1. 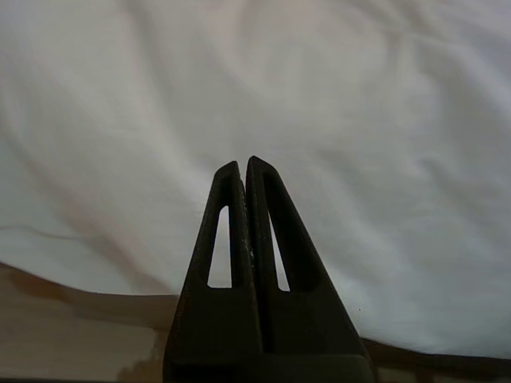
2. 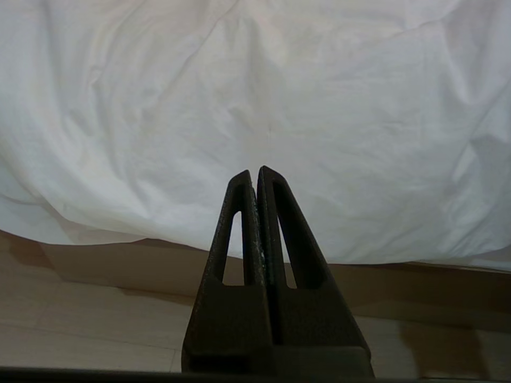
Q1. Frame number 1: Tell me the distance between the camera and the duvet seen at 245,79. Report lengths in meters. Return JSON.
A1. {"value_m": 0.303}

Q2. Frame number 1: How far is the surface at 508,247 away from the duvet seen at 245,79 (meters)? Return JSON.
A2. {"value_m": 0.250}

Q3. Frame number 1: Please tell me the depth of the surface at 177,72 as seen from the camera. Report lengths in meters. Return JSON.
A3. {"value_m": 0.302}

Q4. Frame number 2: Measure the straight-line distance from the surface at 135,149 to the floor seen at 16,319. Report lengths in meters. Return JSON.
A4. {"value_m": 0.659}

